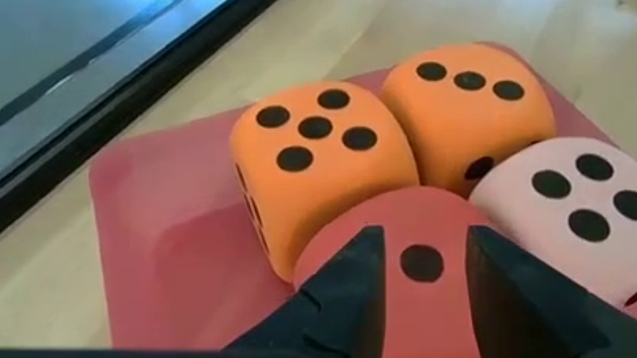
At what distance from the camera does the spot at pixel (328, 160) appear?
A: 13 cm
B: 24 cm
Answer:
B: 24 cm
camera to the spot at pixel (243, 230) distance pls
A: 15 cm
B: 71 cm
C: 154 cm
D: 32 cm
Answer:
D: 32 cm
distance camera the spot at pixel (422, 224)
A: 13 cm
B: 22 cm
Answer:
B: 22 cm
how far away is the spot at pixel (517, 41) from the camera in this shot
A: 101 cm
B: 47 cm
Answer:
B: 47 cm
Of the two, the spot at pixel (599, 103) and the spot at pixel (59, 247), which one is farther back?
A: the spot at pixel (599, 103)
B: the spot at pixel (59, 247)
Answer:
A: the spot at pixel (599, 103)
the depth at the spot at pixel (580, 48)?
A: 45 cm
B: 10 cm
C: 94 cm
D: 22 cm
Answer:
A: 45 cm
